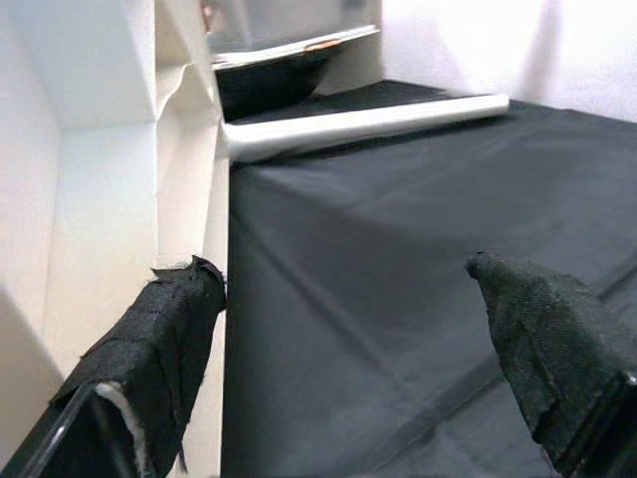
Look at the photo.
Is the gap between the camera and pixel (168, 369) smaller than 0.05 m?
no
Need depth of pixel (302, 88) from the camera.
0.765 m
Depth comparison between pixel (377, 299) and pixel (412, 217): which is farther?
pixel (412, 217)
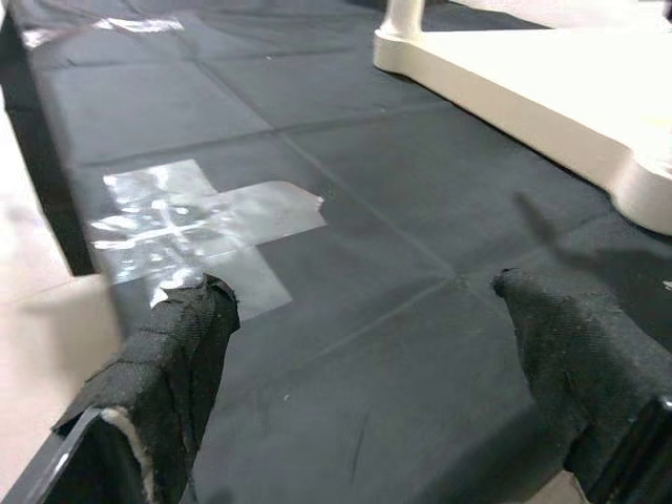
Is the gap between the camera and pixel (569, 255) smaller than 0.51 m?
yes
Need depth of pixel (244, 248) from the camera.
0.229 m
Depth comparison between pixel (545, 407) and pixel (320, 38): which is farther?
pixel (320, 38)
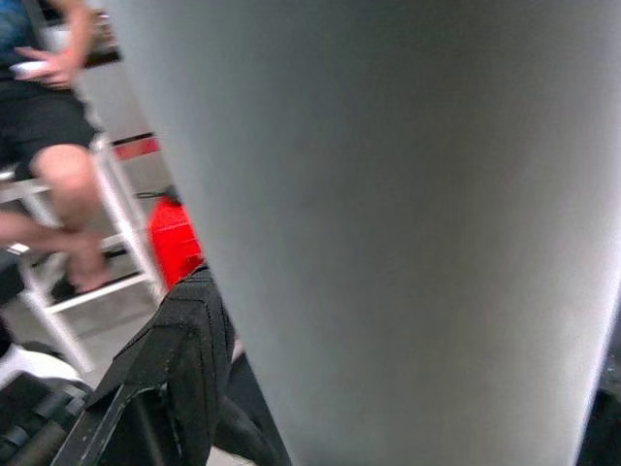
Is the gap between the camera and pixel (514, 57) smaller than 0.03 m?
no
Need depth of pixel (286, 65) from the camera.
0.045 m
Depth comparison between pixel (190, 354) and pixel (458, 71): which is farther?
pixel (190, 354)
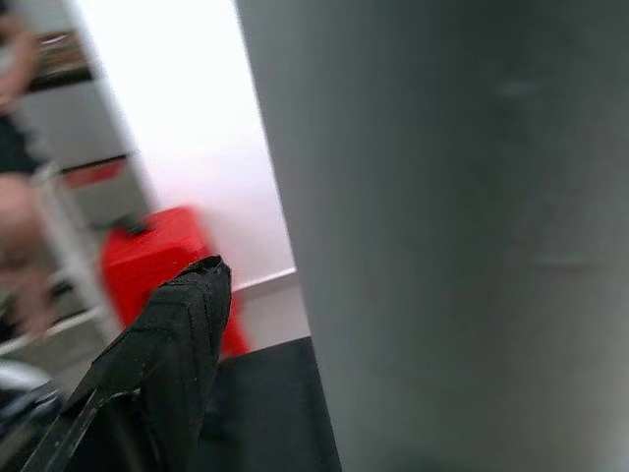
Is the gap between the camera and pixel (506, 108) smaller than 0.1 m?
yes
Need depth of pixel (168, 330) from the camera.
0.070 m
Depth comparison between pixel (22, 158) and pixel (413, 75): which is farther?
pixel (22, 158)
